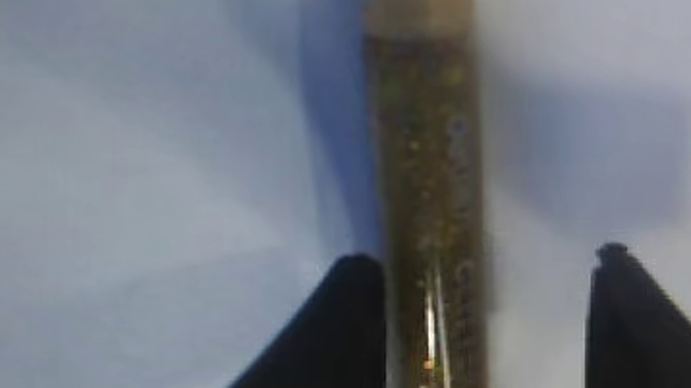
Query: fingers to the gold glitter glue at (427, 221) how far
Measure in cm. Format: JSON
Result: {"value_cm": 1.5}
